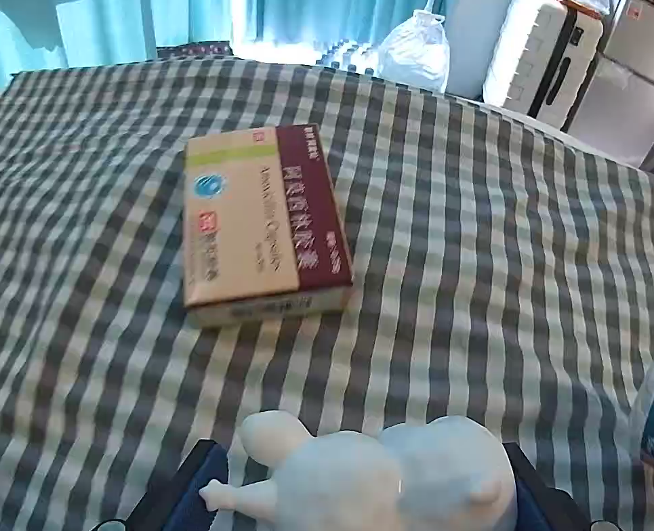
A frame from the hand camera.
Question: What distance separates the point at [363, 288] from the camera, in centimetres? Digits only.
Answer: 20.3

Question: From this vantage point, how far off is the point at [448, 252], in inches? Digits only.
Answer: 8.5

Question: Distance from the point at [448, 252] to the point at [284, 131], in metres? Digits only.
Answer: 0.111

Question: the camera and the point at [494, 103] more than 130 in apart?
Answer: Nope.

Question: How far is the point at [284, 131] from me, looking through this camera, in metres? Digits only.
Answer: 0.223

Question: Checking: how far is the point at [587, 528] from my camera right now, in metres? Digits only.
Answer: 0.062

